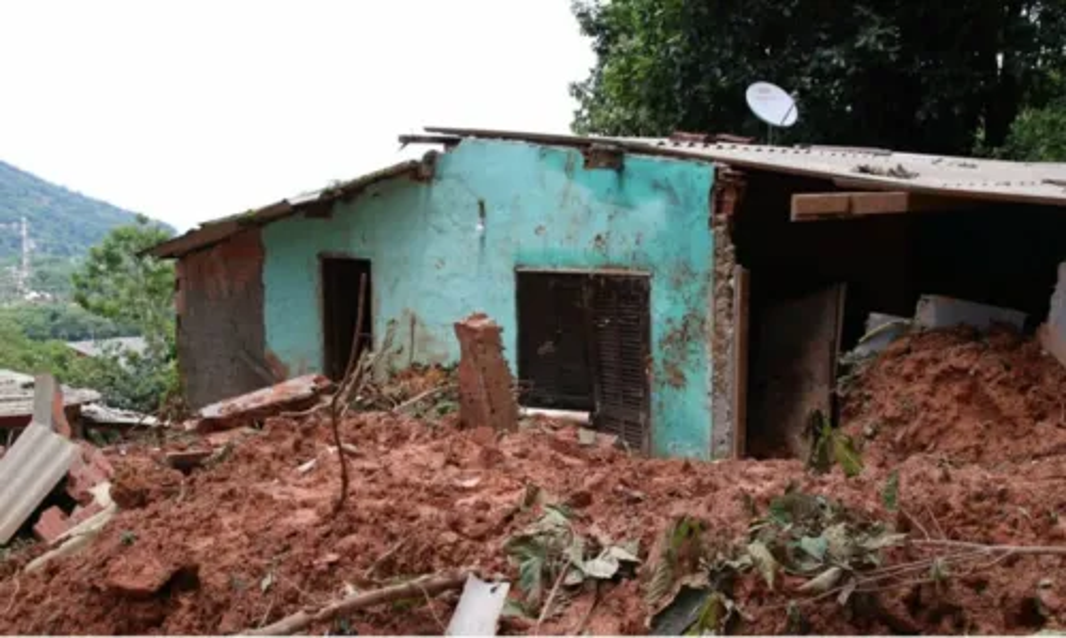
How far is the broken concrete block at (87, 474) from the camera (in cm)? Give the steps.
Endpoints: (85, 441), (85, 502)
Physical size ≈ 33.3 cm
Size in pixels = 502 - 441 = 61 px
Focal length ≈ 1090 px
Distance = focal length * physical size / size in pixels = 1090 * 33.3 / 61 = 595.0 cm
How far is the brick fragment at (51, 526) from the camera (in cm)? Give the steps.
Endpoints: (62, 510), (38, 537)
Physical size ≈ 17.5 cm
Size in pixels = sqrt((62 - 38)^2 + (537 - 510)^2) = 36 px
Distance = focal length * physical size / size in pixels = 1090 * 17.5 / 36 = 529.9 cm
